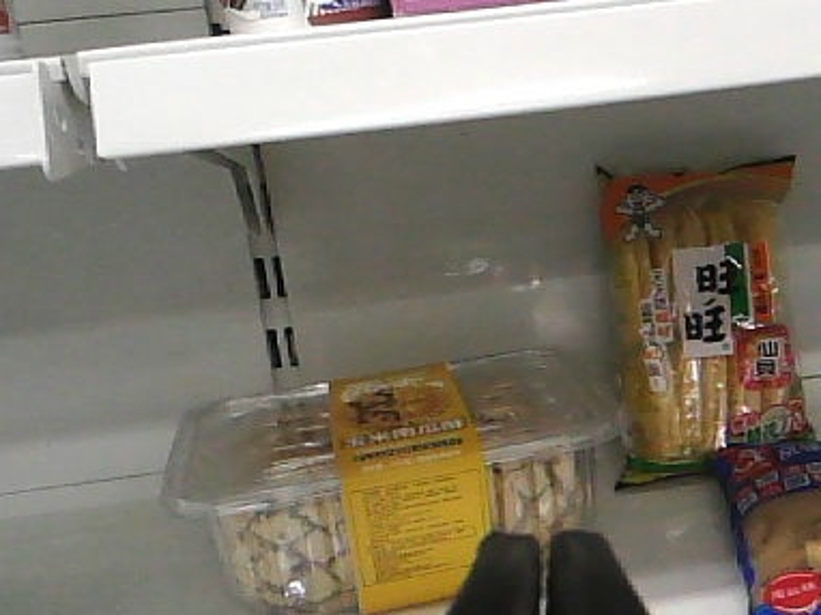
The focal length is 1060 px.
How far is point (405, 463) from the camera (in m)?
0.523
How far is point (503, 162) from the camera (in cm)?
70.3
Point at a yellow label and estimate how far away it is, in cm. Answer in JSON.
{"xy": [409, 459], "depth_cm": 52.4}
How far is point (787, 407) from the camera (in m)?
0.681
